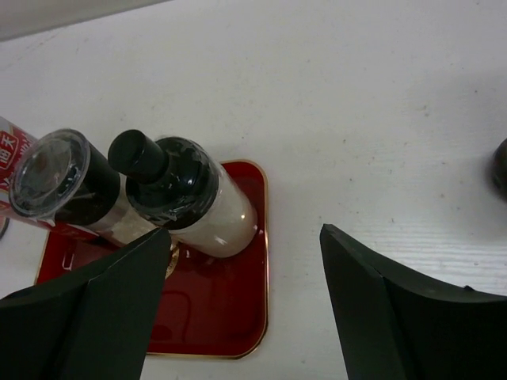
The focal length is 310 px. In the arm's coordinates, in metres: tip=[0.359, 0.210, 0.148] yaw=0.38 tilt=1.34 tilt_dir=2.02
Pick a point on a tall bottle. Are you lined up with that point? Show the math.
Tall bottle: at (180, 190)
Spot straight below the gripper: (294, 280)
Error right in the picture ≈ -0.044 m
Error up in the picture ≈ 0.034 m
Picture right, in the arm's axes = (cos(yaw), sin(yaw)) = (cos(0.38), sin(0.38)) = (0.929, 0.371)
Picture up, in the arm's axes = (-sin(yaw), cos(yaw)) = (-0.371, 0.929)
Move = error right * picture right + error up * picture up = -0.044 * (0.929, 0.371) + 0.034 * (-0.371, 0.929) = (-0.053, 0.015) m
Goal = tip + move = (0.359, 0.210) + (-0.053, 0.015) = (0.306, 0.225) m
Distance to move = sqrt((-0.053)^2 + 0.015^2) = 0.055 m
Lined up (within 0.02 m)? 0.055 >= 0.02, so no
